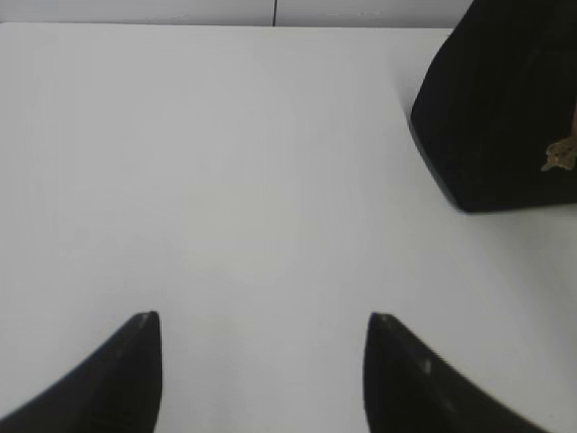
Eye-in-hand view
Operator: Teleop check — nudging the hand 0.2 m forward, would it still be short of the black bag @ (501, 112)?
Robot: yes
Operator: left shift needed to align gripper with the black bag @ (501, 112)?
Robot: no
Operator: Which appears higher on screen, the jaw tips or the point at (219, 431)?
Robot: the jaw tips
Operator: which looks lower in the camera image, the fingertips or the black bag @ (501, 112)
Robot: the fingertips
